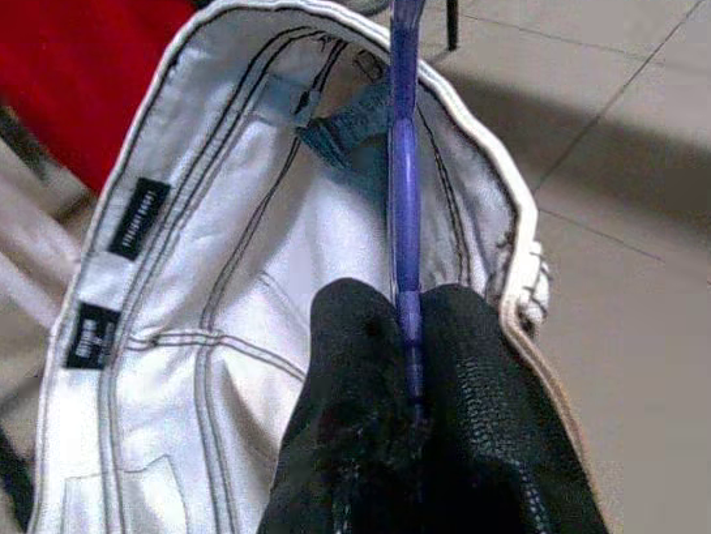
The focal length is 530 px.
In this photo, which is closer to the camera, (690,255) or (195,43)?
(195,43)

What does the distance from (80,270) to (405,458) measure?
0.679 ft

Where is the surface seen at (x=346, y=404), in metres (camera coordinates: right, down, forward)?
(-0.001, 0.016, 0.064)

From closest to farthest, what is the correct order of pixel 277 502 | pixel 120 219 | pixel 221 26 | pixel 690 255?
1. pixel 277 502
2. pixel 221 26
3. pixel 120 219
4. pixel 690 255

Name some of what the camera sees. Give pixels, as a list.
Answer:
- purple hanger (402, 141)

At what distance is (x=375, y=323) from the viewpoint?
0.264ft

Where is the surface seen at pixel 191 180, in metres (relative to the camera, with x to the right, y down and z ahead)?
(-0.060, -0.032, 0.196)

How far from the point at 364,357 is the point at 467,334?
0.015 m

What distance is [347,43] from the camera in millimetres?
148

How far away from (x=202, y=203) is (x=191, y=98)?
42 millimetres

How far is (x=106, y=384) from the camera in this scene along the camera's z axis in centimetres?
23.3

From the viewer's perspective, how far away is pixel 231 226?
207mm

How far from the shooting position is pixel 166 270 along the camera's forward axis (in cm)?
22.1

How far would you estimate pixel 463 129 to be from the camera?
0.344ft

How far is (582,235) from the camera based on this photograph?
0.877 m

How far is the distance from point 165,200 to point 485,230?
140mm

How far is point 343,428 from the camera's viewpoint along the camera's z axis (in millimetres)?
61

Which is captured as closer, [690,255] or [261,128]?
[261,128]
